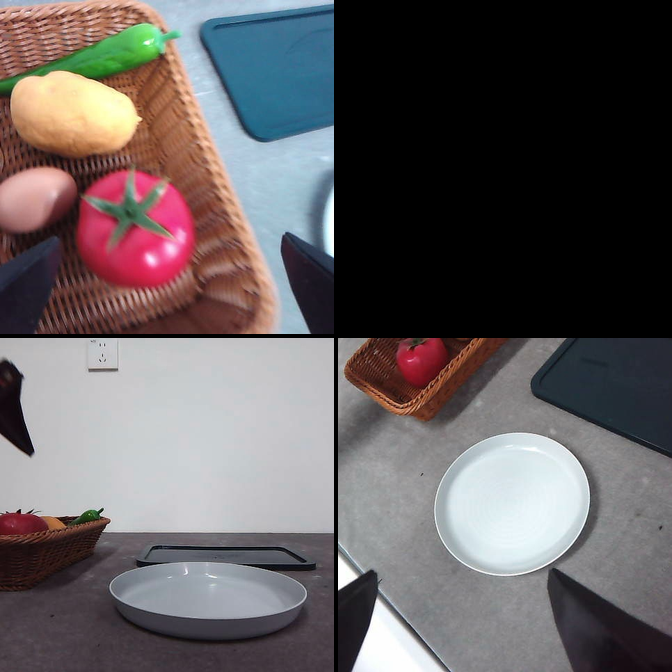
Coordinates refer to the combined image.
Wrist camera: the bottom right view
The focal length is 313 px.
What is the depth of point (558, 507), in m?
0.36
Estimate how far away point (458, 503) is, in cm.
40.7
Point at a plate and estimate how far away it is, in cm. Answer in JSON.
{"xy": [513, 503], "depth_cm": 38.2}
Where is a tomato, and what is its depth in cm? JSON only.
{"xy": [421, 359], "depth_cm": 44.8}
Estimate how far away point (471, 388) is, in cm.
48.5
